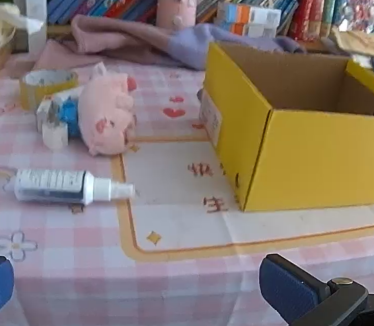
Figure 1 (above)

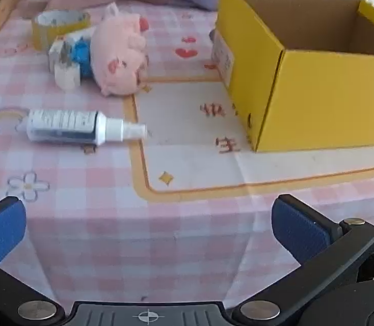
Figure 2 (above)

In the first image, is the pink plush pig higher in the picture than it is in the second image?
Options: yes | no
no
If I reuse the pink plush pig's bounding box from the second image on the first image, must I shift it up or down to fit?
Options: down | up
down
